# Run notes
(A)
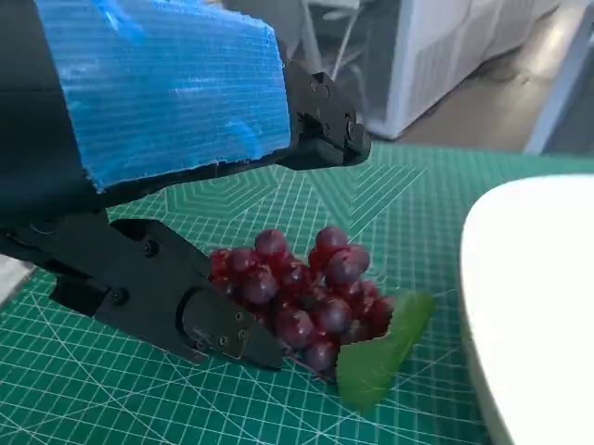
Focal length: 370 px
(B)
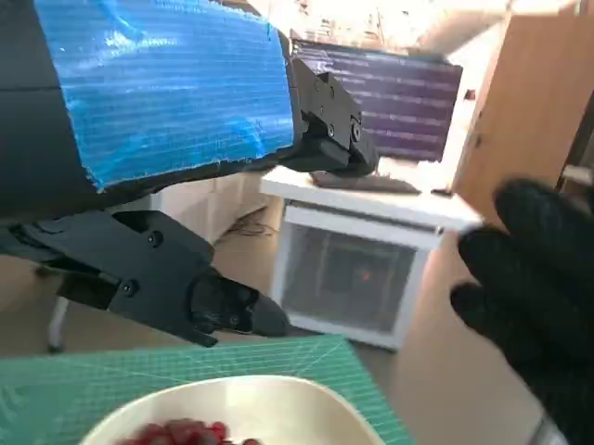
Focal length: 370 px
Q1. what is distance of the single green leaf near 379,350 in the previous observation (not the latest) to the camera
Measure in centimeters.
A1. 16.9

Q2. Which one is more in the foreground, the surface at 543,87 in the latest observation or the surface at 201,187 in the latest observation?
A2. surface at 201,187 in the latest observation

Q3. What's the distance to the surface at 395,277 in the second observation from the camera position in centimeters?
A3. 169.0

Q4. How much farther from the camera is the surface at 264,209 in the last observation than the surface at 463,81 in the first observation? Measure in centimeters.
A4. 120.2

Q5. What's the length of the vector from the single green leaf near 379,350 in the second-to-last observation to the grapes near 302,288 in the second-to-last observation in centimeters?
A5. 5.5

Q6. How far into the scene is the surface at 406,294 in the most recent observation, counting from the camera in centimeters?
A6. 165.4

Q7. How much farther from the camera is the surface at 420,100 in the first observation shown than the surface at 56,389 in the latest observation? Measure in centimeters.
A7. 158.6

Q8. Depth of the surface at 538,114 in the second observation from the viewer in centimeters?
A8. 348.0

